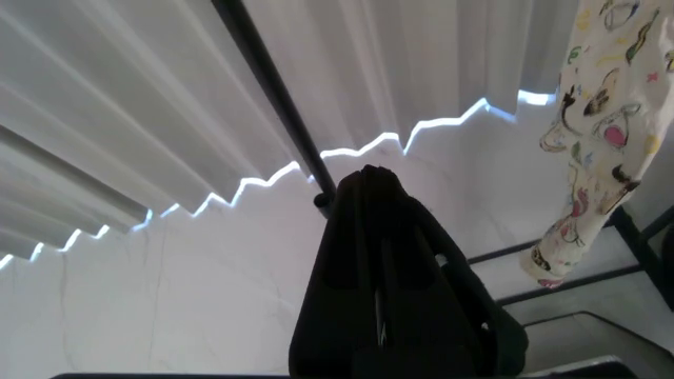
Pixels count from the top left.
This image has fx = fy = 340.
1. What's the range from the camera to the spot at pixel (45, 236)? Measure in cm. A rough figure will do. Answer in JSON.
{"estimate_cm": 142}
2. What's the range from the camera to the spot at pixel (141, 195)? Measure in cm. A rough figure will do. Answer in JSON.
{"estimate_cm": 136}
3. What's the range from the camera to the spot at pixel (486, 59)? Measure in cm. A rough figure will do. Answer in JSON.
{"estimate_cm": 114}
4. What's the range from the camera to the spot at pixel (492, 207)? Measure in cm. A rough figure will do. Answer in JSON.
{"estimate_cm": 114}
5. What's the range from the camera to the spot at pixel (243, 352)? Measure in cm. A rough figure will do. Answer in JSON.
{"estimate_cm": 110}
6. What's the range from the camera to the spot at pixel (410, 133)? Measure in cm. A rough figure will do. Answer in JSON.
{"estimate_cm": 133}
